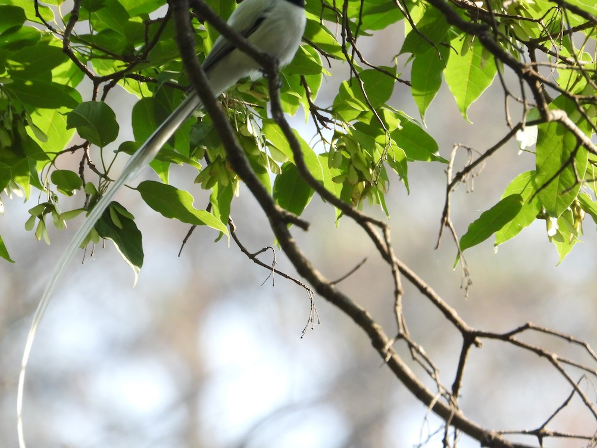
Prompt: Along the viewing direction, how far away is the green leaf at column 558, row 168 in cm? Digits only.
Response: 70.9

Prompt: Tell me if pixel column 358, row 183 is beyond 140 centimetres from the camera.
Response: no

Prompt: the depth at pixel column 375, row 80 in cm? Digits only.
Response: 76.8

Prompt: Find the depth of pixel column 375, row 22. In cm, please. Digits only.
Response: 79.8

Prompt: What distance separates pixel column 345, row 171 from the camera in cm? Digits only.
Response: 75.8

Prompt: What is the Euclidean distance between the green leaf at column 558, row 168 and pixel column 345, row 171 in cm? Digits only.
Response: 14.8

